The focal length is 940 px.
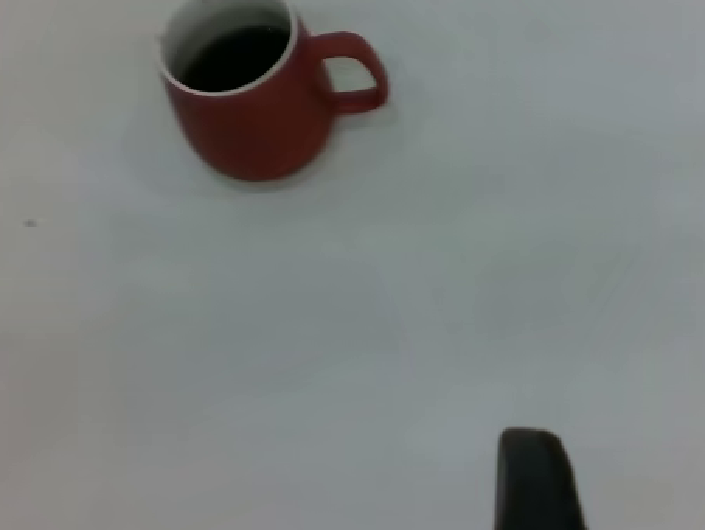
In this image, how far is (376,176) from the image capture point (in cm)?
50.1

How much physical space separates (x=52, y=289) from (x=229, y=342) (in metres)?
0.101

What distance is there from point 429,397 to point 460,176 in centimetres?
12.1

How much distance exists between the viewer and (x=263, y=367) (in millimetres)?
462

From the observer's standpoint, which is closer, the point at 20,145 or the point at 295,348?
the point at 295,348

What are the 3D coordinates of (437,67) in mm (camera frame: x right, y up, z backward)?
(48, 111, -528)

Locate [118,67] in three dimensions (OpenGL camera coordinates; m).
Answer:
(-0.137, 0.116, -0.554)

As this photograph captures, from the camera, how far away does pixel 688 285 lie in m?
0.453

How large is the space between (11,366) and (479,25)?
312 mm

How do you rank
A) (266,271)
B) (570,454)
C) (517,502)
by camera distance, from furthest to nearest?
(266,271) > (570,454) > (517,502)

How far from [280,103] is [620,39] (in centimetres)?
20.0

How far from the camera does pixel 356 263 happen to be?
1.575ft

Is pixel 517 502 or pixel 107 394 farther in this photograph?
pixel 107 394

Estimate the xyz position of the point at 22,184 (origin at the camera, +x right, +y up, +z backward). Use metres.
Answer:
(-0.182, 0.045, -0.525)

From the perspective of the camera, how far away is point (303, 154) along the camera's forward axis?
1.626 feet

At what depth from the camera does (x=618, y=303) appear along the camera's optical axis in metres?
0.454

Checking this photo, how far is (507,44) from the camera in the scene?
529 mm

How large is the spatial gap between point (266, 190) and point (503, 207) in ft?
0.415

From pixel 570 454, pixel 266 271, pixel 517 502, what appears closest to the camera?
pixel 517 502

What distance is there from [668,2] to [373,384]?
27.6 centimetres

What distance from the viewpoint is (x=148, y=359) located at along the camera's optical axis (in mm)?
471

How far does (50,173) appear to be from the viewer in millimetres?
526

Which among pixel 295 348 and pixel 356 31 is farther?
pixel 356 31
